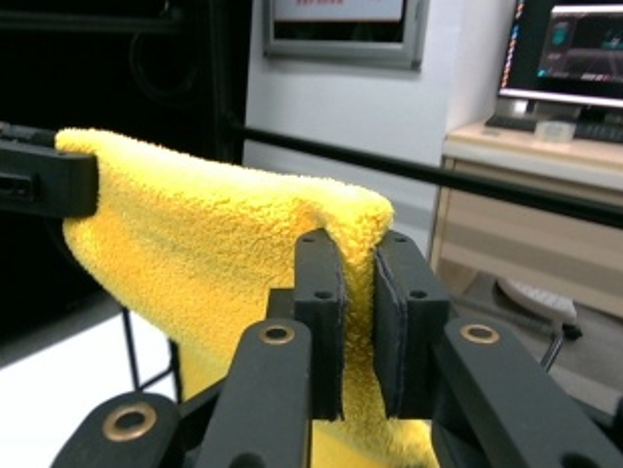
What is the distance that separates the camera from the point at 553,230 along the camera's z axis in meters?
1.252

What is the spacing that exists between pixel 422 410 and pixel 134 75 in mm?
1518

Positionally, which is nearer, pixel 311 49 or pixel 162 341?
pixel 162 341

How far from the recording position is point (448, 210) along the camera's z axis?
1444mm

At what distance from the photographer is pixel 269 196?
0.121 m

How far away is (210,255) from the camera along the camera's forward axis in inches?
5.35

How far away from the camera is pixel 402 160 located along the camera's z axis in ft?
3.716

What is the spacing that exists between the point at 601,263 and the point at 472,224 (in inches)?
14.43

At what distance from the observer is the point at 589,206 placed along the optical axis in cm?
86.5

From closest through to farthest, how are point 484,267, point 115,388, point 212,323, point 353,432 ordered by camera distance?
point 353,432
point 212,323
point 115,388
point 484,267

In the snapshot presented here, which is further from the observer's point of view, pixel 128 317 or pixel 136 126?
pixel 136 126

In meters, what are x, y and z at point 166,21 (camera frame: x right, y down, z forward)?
(-0.444, -0.651, 1.336)

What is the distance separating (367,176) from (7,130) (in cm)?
141.8

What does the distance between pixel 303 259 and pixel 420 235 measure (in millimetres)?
1454

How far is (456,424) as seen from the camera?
6.8 centimetres

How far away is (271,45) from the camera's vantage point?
5.174ft

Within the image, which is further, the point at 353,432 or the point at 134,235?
the point at 134,235

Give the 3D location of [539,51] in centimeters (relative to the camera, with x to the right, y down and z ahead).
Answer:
(77.2, -61.9, 147.7)

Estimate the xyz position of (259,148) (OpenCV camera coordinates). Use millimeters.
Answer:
(-210, -343, 1758)

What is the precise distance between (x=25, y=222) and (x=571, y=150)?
1.686 m

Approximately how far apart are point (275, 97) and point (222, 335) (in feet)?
5.273

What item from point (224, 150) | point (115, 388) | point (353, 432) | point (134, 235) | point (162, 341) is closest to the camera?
point (353, 432)

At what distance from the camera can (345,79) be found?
1444 millimetres
